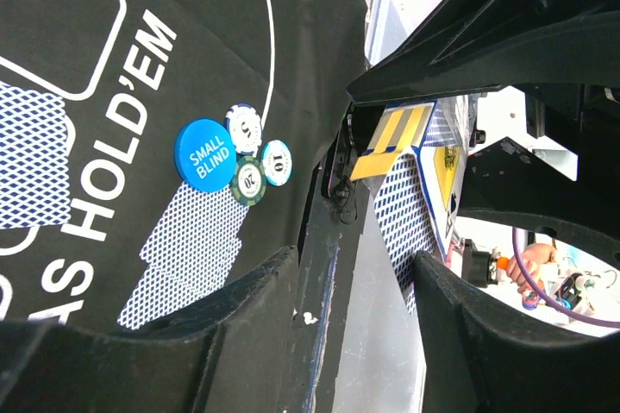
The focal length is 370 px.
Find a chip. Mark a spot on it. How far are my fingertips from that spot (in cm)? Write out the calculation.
Where the fingertips would meet: pixel (352, 254), depth ≈ 14.9 cm
Chip: pixel (247, 182), depth ≈ 29.6 cm
Ahead = object depth - fingertip depth = 29.6 - 14.9 = 14.7 cm
Right of the fingertips ≈ -8.6 cm
Down from the fingertips ≈ -3.9 cm
Total distance = sqrt(ahead^2 + right^2 + down^2) = sqrt(14.7^2 + (-8.6)^2 + (-3.9)^2) = 17.5 cm
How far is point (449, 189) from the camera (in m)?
0.17
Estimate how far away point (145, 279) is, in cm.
22.3
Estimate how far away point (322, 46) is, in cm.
39.4
